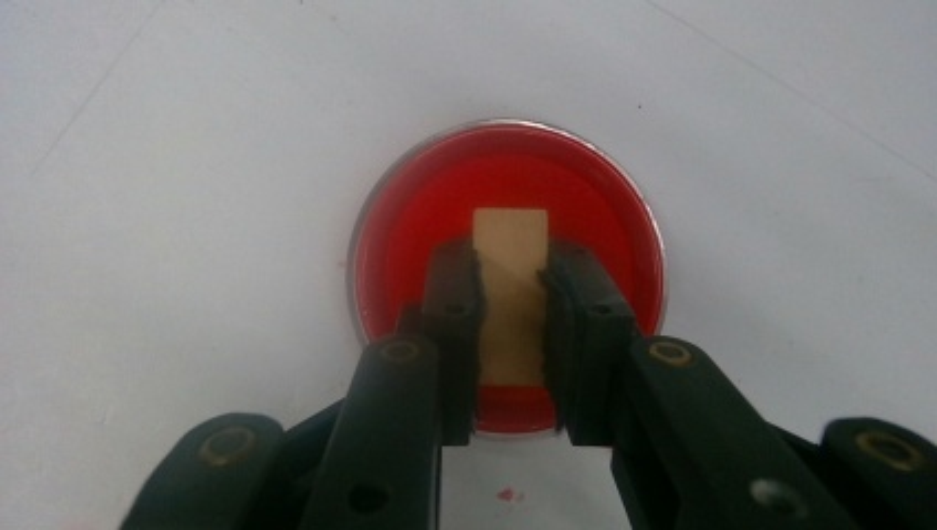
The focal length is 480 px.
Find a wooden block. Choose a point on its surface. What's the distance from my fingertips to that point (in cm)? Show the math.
Where the fingertips would meet: at (505, 292), depth: about 11.2 cm
Wooden block: at (509, 230), depth: about 9.1 cm
Ahead = object depth - fingertip depth = 9.1 - 11.2 = -2.1 cm
Right of the fingertips: about -0.1 cm
Down from the fingertips: about -1.3 cm
Total distance = sqrt(ahead^2 + right^2 + down^2) = sqrt((-2.1)^2 + (-0.1)^2 + (-1.3)^2) = 2.5 cm
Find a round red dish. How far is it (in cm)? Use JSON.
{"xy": [502, 162], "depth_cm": 12.1}
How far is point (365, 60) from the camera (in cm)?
13.5
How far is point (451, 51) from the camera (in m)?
0.136
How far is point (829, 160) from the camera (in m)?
0.140
